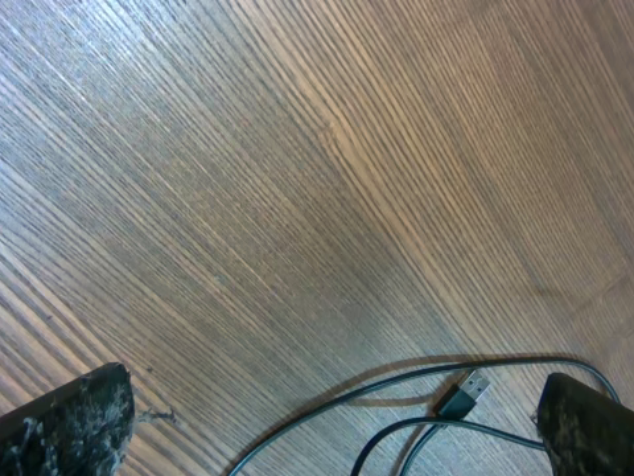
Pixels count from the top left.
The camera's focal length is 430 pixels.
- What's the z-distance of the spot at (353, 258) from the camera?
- 0.195 m
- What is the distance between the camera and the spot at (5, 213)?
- 0.164 m
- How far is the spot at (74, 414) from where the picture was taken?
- 0.078 m
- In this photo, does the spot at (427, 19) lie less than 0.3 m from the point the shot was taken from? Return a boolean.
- true
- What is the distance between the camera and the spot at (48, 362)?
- 0.179 m
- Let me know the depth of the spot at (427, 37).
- 0.181 m
